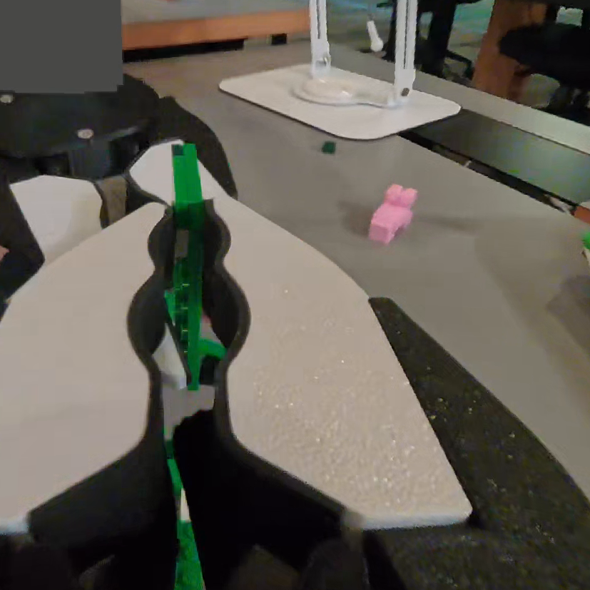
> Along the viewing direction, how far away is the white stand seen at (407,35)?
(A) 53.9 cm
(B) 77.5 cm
A
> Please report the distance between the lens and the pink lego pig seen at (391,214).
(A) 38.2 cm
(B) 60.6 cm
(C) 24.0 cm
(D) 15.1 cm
A
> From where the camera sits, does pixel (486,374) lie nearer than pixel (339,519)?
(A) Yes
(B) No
B
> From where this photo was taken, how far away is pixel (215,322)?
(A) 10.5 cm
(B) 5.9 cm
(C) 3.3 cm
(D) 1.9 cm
A
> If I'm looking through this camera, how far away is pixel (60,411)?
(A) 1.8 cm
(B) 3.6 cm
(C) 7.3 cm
C
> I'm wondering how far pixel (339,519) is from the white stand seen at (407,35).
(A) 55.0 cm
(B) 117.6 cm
A
